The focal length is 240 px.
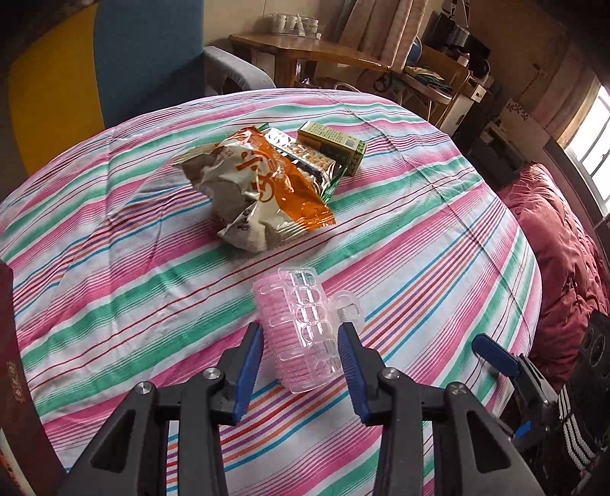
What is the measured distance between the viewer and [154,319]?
0.423 feet

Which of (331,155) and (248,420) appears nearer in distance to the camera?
(248,420)

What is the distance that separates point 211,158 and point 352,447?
0.703ft

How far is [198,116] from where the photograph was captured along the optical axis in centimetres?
23.9

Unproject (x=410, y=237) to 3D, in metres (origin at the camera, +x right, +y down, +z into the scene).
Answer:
(0.105, -0.028, 0.205)

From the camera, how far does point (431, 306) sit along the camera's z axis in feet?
0.56

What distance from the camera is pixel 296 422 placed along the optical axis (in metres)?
0.12

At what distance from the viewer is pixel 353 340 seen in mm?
101

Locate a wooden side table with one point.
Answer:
(305, 50)

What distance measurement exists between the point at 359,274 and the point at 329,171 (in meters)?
0.10

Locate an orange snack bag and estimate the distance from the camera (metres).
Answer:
[263,183], 0.151 metres

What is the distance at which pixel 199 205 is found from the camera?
178 mm

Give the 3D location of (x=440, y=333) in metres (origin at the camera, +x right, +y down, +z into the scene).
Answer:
(0.115, 0.055, 0.161)

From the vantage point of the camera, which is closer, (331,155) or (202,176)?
(202,176)

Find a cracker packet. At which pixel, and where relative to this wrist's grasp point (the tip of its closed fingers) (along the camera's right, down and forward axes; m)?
[305,157], offset (0.006, -0.138, 0.075)

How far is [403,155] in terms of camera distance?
11.12 inches

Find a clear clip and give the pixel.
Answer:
[301, 305]

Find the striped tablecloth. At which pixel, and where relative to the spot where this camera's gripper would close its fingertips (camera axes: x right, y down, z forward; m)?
(419, 237), offset (0.119, -0.064, 0.079)

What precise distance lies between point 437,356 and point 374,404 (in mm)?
121

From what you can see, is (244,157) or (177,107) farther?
(177,107)

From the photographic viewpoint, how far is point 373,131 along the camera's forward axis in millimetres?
294

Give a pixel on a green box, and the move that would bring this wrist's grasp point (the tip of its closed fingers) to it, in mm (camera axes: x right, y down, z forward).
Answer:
[334, 147], offset (34, -154, 81)

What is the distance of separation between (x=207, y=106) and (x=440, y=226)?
0.34 meters
